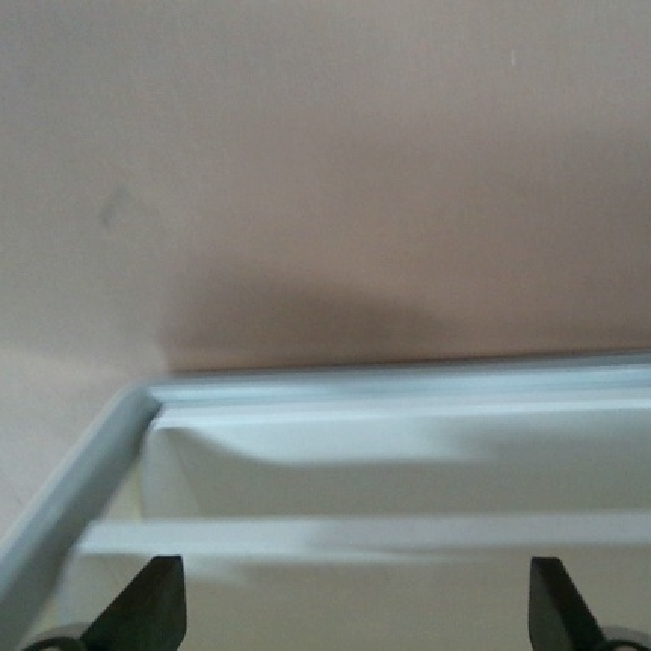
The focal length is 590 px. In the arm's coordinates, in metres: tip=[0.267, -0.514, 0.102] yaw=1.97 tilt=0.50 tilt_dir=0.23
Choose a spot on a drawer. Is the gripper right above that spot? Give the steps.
Drawer: at (468, 532)
Spot straight below the gripper: (367, 526)
Error right in the image ~ 0.031 m
Error up in the image ~ 0.001 m
Image right, in the arm's axes = (cos(yaw), sin(yaw)) = (cos(1.97), sin(1.97)) = (-0.389, 0.921)
Image up, in the arm's axes = (-sin(yaw), cos(yaw)) = (-0.921, -0.389)
Move = error right * image right + error up * image up = 0.031 * (-0.389, 0.921) + 0.001 * (-0.921, -0.389) = (-0.013, 0.028) m
New position = tip + move = (0.267, -0.514) + (-0.013, 0.028) = (0.254, -0.486) m
Length of the move = sqrt((-0.013)**2 + 0.028**2) = 0.031 m
Lined up (within 0.02 m)? 0.031 >= 0.02, so no
